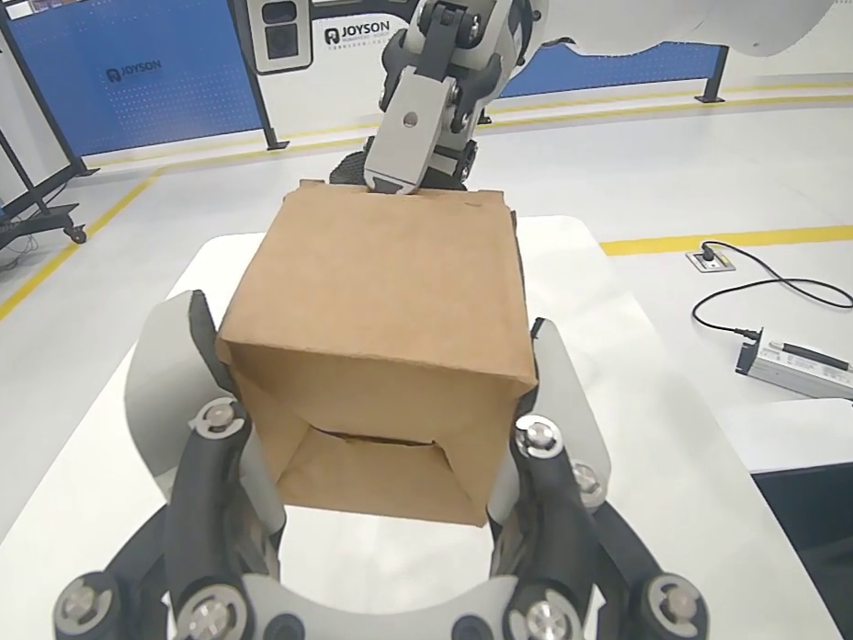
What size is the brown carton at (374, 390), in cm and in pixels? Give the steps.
Actual span ≈ 10.6 cm
Opposite edges: (368, 514), (386, 195)
Span in the image = sqrt((386 - 368)^2 + (514 - 195)^2) = 320 px
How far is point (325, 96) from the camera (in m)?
2.834
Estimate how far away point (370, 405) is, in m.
0.118
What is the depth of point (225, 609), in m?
0.060
